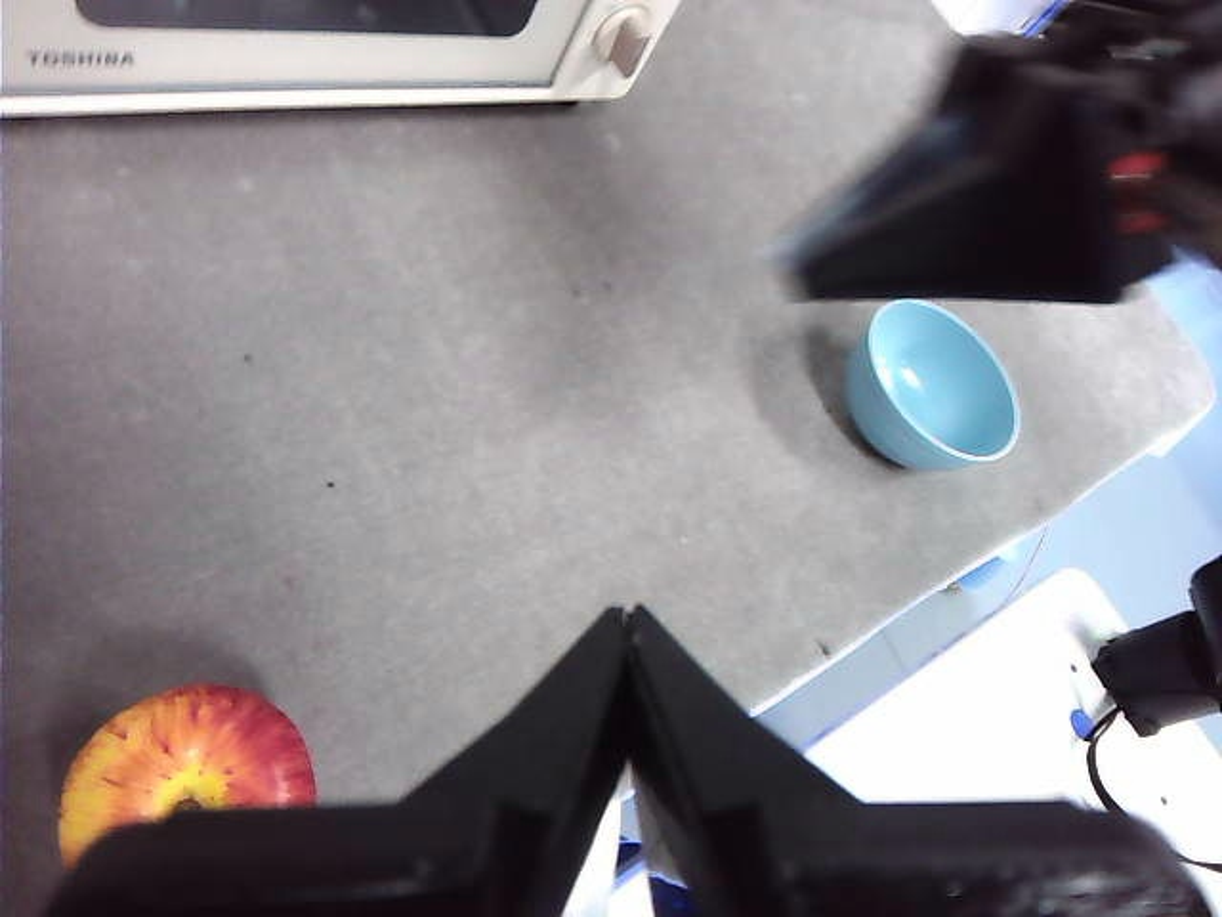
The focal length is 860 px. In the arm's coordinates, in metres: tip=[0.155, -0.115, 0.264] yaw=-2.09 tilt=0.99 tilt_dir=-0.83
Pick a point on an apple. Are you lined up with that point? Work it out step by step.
Apple: at (186, 763)
Spot straight below the gripper: (335, 879)
Error right in the picture: about -0.059 m
Error up in the picture: about 0.022 m
Picture right, in the arm's axes = (cos(yaw), sin(yaw)) = (cos(-2.09), sin(-2.09)) = (-0.496, -0.868)
Picture up, in the arm's axes = (-sin(yaw), cos(yaw)) = (0.868, -0.496)
Move = error right * picture right + error up * picture up = -0.059 * (-0.496, -0.868) + 0.022 * (0.868, -0.496) = (0.048, 0.040) m
Target = tip + move = (0.155, -0.115) + (0.048, 0.040) = (0.203, -0.075) m
Distance to move = sqrt(0.048^2 + 0.040^2) = 0.062 m
Lined up (within 0.02 m)? 0.062 >= 0.02, so no
